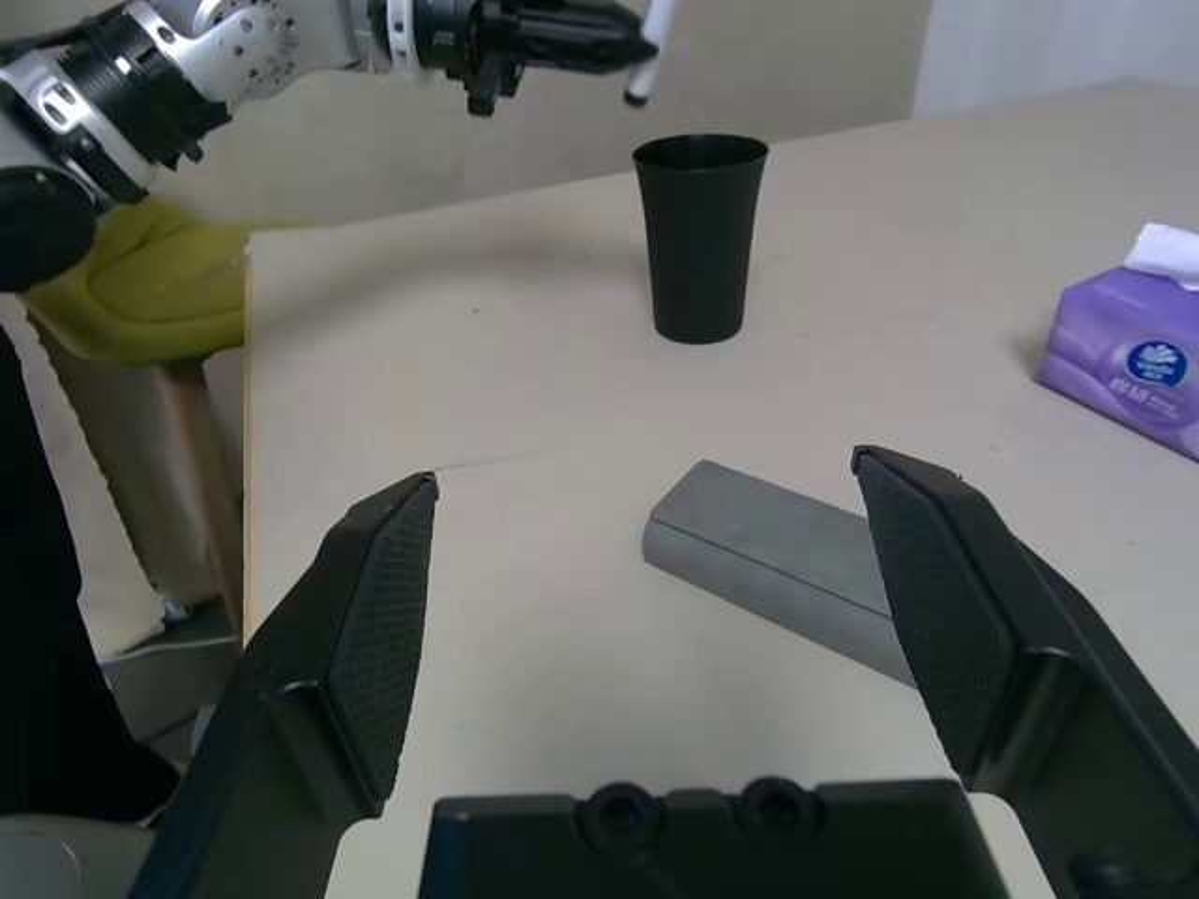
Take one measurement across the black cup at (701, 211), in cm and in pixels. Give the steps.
True size ≈ 13.2 cm
Opposite edges: (701, 135), (701, 343)
Size in pixels = 343 - 135 = 208 px
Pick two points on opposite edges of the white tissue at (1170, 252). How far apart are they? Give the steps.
True size ≈ 2.4 cm
Opposite edges: (1162, 275), (1179, 229)
Size in pixels = √((1179 - 1162)² + (275 - 229)²) = 49 px
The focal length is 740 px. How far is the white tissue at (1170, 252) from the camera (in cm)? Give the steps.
Distance from the camera = focal length · true size / size in pixels = 740 · 2.4 / 49 = 36.2 cm
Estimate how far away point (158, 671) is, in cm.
130.9
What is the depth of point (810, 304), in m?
0.530
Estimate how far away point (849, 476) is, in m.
0.375
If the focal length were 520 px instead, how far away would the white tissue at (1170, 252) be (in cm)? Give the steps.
Distance from the camera = focal length · true size / size in pixels = 520 · 2.4 / 49 = 25.5 cm
